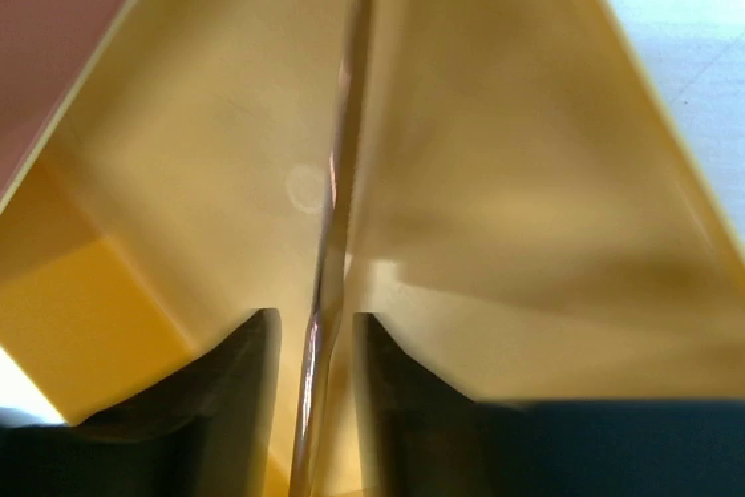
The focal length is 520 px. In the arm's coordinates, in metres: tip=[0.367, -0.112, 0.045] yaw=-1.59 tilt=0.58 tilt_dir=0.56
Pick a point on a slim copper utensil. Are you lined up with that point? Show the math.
Slim copper utensil: pixel (328, 282)
Spot straight below the gripper: (346, 282)
Error right in the image ≈ -0.006 m
Error up in the image ≈ -0.001 m
Image right, in the arm's axes = (cos(yaw), sin(yaw)) = (cos(-1.59), sin(-1.59)) = (-0.019, -1.000)
Image up, in the arm's axes = (-sin(yaw), cos(yaw)) = (1.000, -0.019)
Move = error right * image right + error up * image up = -0.006 * (-0.019, -1.000) + (-0.001) * (1.000, -0.019) = (-0.001, 0.006) m
Target = tip + move = (0.367, -0.112) + (-0.001, 0.006) = (0.366, -0.106) m
Distance to move = sqrt((-0.001)^2 + 0.006^2) = 0.006 m
Lined up (within 0.02 m)? 0.006 < 0.02, so yes
